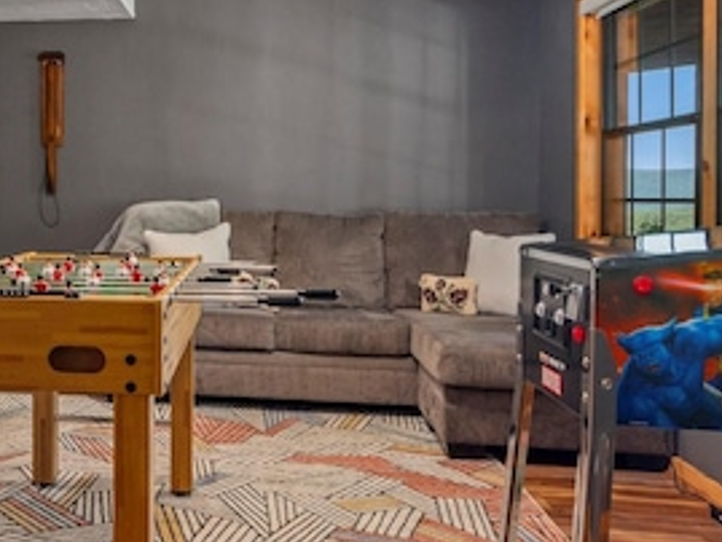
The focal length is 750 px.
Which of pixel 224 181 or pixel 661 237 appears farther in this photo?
pixel 224 181

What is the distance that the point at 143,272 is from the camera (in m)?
2.18

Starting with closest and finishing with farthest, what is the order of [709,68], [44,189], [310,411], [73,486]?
[73,486] < [709,68] < [310,411] < [44,189]

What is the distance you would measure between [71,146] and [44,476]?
2.54 metres

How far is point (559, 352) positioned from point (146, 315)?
876mm

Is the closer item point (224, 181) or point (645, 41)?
point (645, 41)

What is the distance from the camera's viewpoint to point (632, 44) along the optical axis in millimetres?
3969

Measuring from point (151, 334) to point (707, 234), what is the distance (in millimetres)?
1173

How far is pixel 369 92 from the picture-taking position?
15.3 ft

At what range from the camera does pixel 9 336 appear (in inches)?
58.8

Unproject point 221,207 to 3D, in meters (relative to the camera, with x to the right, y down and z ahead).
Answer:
(-0.88, -0.39, 4.55)

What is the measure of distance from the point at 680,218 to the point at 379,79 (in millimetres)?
1856

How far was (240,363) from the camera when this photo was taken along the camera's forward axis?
12.2ft

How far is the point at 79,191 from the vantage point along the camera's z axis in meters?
4.54

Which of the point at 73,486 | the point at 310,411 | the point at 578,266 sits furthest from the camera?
the point at 310,411

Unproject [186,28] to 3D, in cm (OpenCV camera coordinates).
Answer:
(-110, -154, 448)

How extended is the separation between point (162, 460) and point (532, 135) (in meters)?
2.96

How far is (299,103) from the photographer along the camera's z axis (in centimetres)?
463

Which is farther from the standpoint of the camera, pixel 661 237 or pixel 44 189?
pixel 44 189

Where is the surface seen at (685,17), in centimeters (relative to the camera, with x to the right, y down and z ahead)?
(132, -110, 350)

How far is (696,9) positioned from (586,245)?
2.03 metres

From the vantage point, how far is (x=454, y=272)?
4.36 meters

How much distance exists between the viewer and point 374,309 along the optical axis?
4.22 metres
